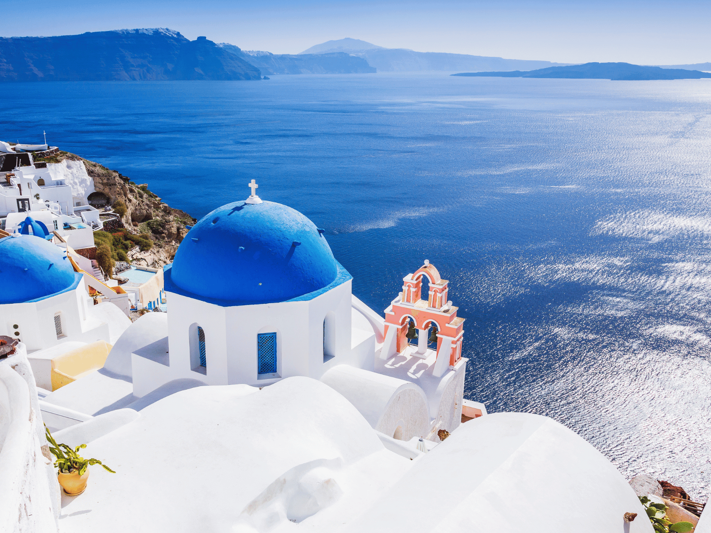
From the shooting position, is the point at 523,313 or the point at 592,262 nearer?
the point at 523,313

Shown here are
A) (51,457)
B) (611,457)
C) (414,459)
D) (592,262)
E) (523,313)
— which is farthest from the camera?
(592,262)

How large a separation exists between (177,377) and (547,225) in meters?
46.1

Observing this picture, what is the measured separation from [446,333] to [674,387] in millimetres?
21553

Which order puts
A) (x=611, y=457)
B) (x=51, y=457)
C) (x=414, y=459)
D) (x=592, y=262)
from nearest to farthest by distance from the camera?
(x=51, y=457), (x=414, y=459), (x=611, y=457), (x=592, y=262)

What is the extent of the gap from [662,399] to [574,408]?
465cm

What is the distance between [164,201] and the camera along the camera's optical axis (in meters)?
65.3

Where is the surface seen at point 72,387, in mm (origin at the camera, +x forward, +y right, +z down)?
(13616, -6877, 2939)

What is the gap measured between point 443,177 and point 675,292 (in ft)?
114

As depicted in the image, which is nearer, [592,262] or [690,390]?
[690,390]

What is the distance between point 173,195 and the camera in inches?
2636

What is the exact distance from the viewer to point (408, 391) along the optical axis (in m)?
12.5

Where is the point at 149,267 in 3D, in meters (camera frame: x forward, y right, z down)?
(41.15, -14.98, 0.10)

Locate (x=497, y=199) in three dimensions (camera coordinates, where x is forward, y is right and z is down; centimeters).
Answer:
(6130, 1462, -691)

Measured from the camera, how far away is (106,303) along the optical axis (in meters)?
22.3

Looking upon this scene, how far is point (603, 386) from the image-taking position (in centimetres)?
3087

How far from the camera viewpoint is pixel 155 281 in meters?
33.3

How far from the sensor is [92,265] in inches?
1273

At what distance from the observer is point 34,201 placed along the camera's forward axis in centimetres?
4130

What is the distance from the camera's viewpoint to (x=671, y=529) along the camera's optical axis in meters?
7.67

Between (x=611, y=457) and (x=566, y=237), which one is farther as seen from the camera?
(x=566, y=237)

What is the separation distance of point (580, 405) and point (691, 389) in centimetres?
610

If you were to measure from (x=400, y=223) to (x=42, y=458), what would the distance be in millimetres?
49382
